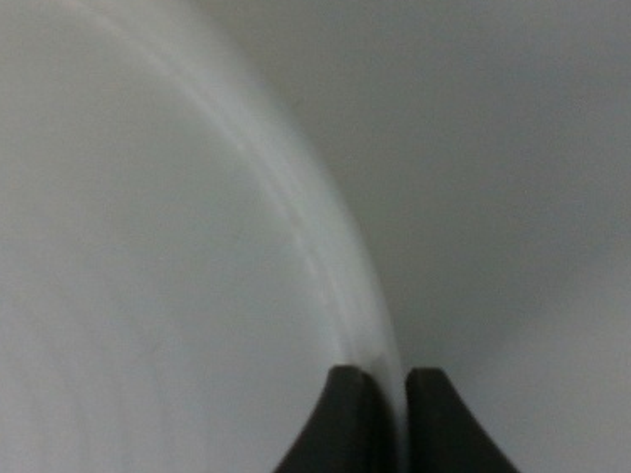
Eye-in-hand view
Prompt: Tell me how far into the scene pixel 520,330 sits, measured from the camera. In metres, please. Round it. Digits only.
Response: 0.13

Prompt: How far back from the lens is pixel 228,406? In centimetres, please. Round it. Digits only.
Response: 13

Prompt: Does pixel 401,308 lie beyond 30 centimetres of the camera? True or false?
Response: false

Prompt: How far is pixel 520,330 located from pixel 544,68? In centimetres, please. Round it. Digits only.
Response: 4

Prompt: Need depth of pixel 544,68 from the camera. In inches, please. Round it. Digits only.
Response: 5

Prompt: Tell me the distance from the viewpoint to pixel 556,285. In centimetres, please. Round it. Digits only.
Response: 12

